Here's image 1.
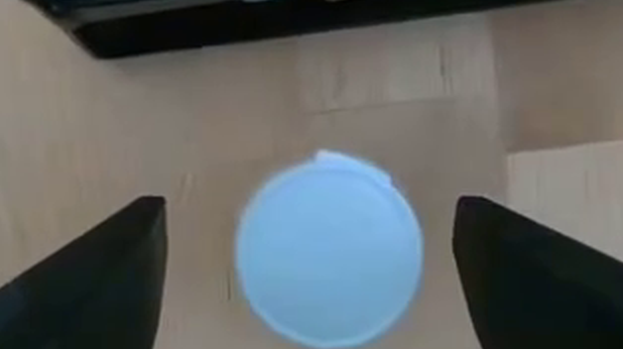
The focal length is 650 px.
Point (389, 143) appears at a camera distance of 15.3 cm.
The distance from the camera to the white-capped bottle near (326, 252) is 9.0 cm.
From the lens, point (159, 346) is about 14.9 cm away.
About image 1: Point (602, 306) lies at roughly 7.3 cm from the camera.
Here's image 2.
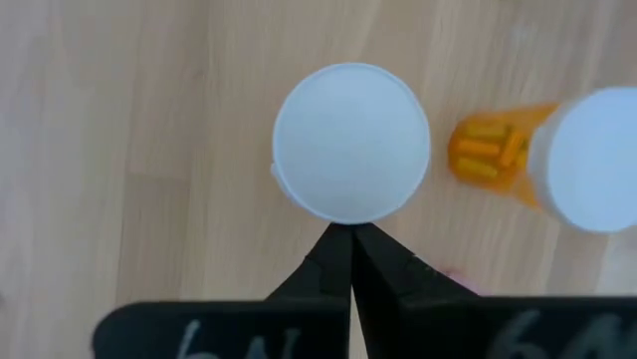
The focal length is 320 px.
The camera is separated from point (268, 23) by 14.6 cm.
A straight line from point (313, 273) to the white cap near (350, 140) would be 3.9 cm long.
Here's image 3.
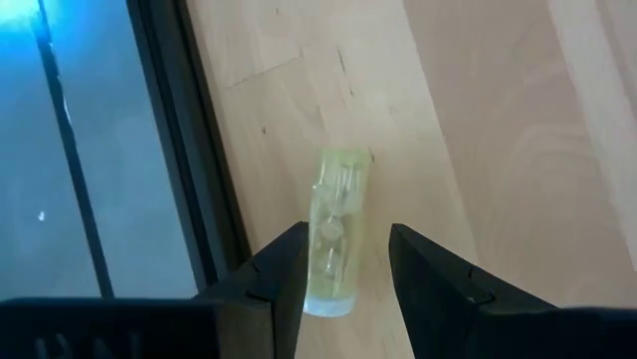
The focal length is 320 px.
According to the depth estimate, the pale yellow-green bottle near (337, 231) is 13.2 cm from the camera.
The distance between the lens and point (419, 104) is 13.1 cm.
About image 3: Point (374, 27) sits 13.5 cm from the camera.
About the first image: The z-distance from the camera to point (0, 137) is 14.1 cm.
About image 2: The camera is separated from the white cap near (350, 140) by 9.0 cm.
